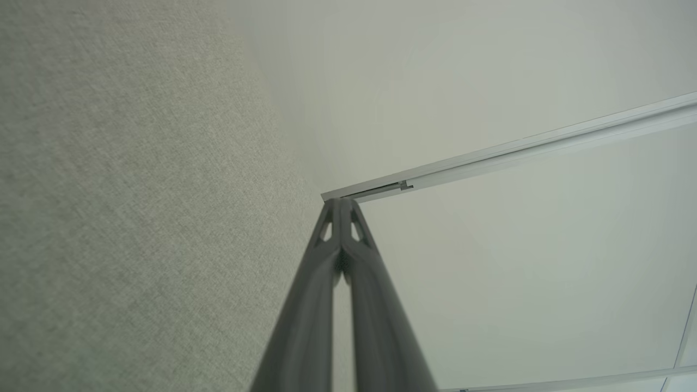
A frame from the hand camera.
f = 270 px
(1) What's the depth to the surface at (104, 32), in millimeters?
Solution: 161 millimeters from the camera.
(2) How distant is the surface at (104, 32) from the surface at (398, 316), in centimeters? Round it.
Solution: Approximately 23 centimeters.
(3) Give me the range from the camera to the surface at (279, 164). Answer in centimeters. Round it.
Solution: About 33 centimeters.
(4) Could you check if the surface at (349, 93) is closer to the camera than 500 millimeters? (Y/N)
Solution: N
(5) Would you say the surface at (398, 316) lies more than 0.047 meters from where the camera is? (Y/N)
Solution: Y
